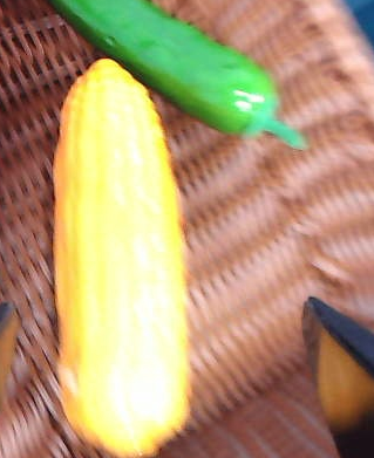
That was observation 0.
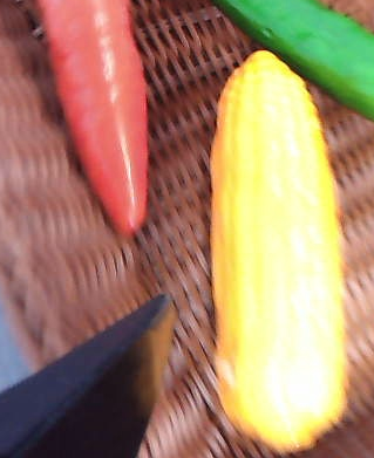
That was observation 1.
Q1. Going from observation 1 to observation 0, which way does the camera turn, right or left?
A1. right

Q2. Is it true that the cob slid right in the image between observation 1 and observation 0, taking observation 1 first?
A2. no

